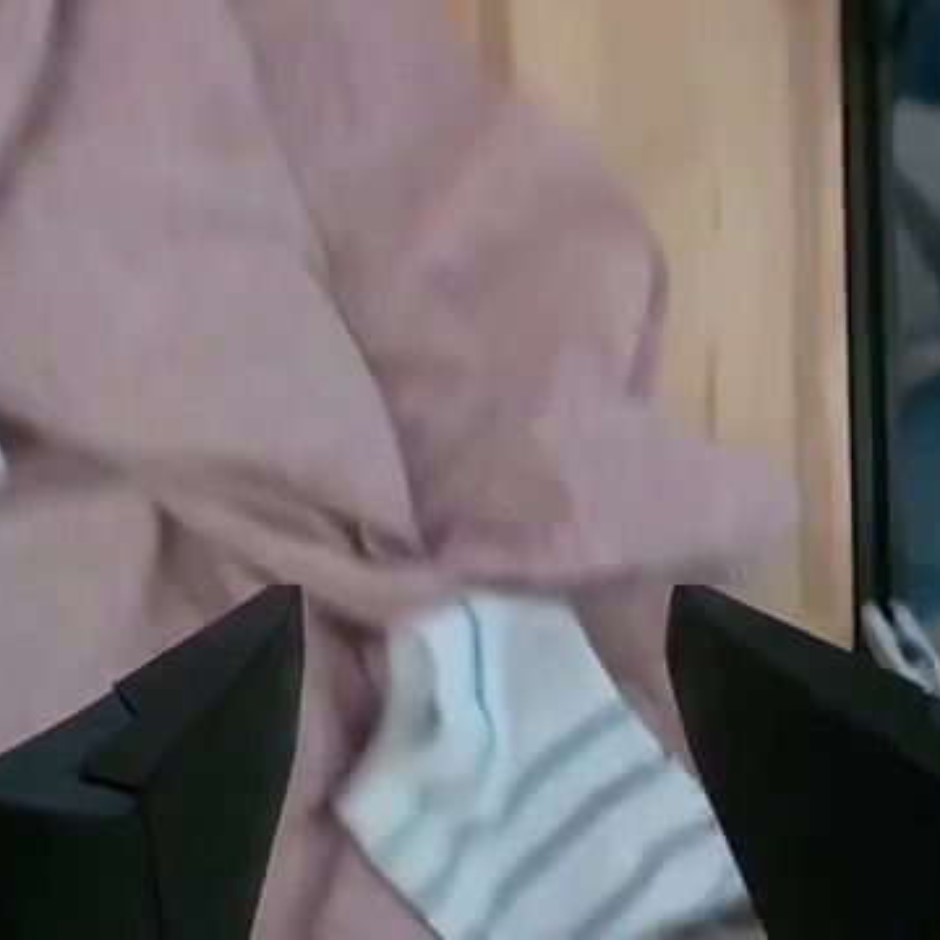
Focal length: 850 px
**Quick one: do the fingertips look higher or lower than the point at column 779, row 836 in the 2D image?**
higher

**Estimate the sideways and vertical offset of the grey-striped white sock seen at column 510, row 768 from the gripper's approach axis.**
1.6cm right, 8.1cm down

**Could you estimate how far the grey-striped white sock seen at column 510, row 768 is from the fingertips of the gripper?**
10.9cm

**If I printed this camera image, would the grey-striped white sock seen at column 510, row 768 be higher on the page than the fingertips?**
no

